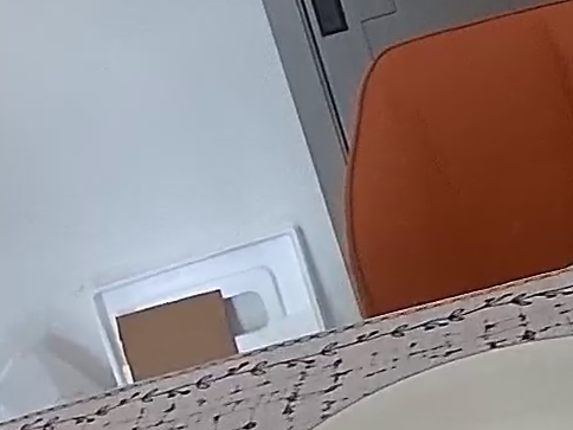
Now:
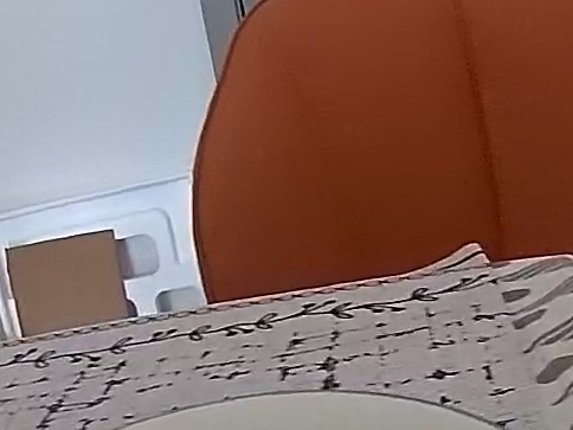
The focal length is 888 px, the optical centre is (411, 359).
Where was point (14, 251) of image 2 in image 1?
[125, 318]
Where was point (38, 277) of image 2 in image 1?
[149, 341]
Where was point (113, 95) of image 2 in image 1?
[207, 162]
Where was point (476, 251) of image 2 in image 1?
out of view
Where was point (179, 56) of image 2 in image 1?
[267, 119]
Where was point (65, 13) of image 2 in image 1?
[153, 88]
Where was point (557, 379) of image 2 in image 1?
out of view
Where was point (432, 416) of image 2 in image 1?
out of view
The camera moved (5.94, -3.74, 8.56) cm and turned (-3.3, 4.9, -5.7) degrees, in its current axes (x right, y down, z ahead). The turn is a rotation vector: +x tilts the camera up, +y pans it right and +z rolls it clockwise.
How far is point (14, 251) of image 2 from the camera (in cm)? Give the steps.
In image 1: (125, 318)
Lens distortion: too large to triangulate
Depth by eye ≈ 164.2 cm
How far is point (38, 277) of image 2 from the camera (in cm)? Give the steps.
In image 1: (149, 341)
Lens distortion: too large to triangulate
Depth by eye ≈ 165.9 cm
